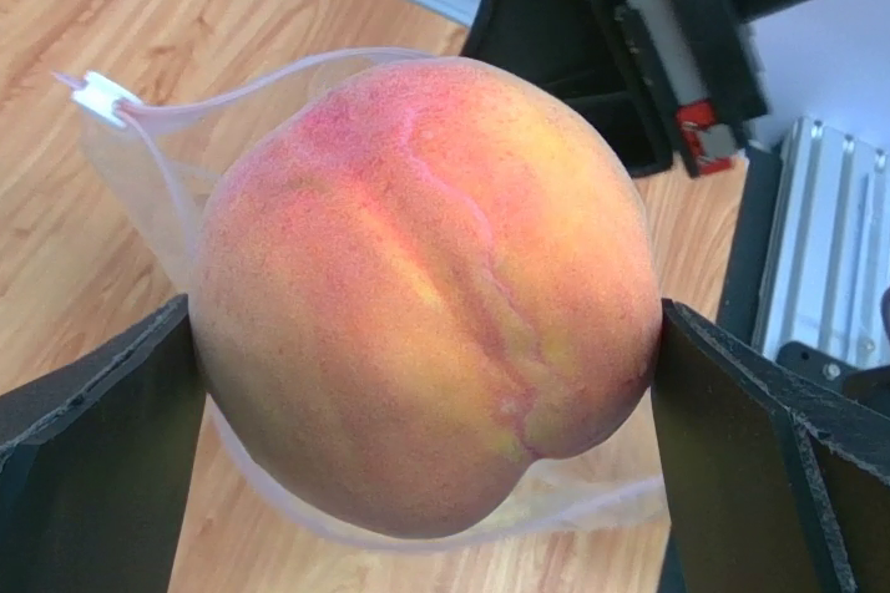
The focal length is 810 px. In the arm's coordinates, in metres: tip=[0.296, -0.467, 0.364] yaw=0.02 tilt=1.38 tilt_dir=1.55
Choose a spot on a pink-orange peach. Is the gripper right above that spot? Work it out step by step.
Pink-orange peach: pixel (428, 309)
Where the gripper would land: (432, 325)
Gap right in the picture ≈ -0.007 m
Gap up in the picture ≈ -0.012 m
Picture right, in the arm's axes = (cos(yaw), sin(yaw)) = (cos(0.02), sin(0.02)) = (1.000, 0.020)
Picture up, in the arm's axes = (-sin(yaw), cos(yaw)) = (-0.020, 1.000)
Move = gap right × picture right + gap up × picture up = -0.007 × (1.000, 0.020) + (-0.012) × (-0.020, 1.000) = (-0.007, -0.012) m
Target = tip + move = (0.296, -0.467) + (-0.007, -0.012) = (0.289, -0.479) m
Length of the move = √((-0.007)² + (-0.012)²) = 0.014 m
Lined up (within 0.02 m)? 0.014 < 0.02, so yes
